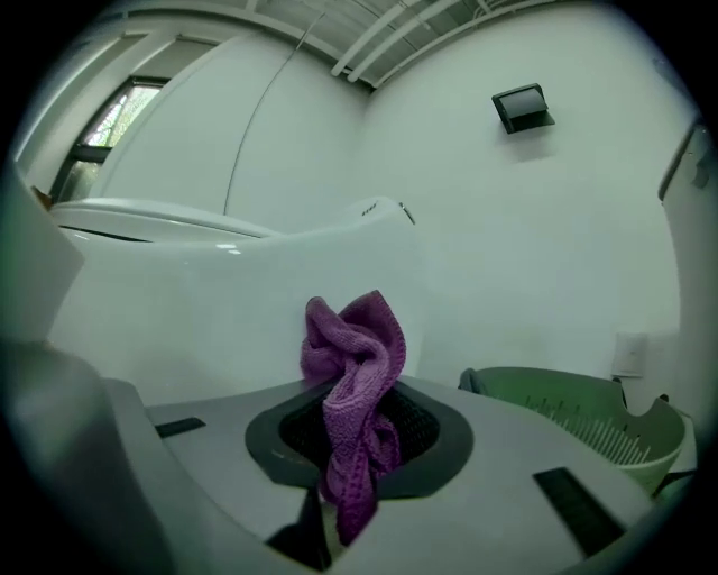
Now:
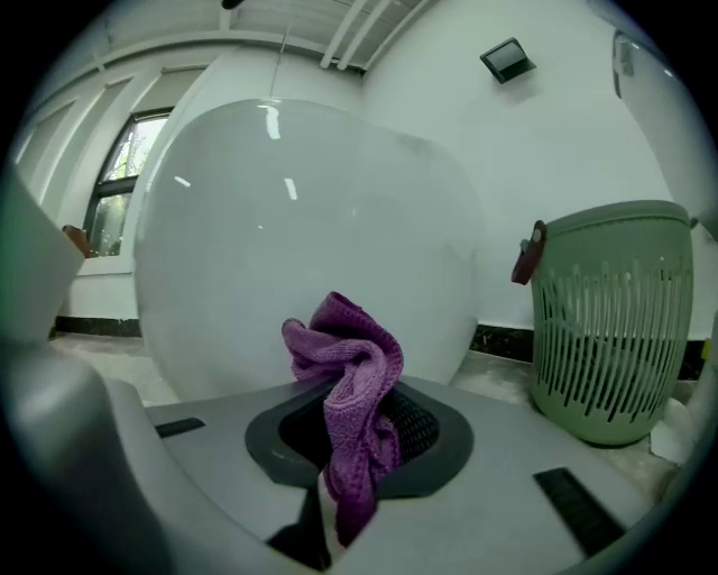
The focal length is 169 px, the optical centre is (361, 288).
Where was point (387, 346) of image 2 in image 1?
on the gripper
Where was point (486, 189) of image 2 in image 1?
[456, 259]
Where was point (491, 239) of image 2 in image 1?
[446, 321]
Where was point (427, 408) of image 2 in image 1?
on the gripper
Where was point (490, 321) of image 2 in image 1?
hidden
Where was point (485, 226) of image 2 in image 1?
[443, 303]
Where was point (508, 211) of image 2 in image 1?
[474, 295]
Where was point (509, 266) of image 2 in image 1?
[458, 358]
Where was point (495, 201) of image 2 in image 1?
[462, 277]
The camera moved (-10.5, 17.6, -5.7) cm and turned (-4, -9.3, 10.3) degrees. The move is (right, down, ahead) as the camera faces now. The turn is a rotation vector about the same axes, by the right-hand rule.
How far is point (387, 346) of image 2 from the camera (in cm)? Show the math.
In image 1: it moves with the camera, so can't triangulate
Depth ≈ 9.4 cm
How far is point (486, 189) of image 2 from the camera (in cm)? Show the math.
In image 1: (456, 259)
Lens distortion: too large to triangulate
Depth ≈ 46.8 cm
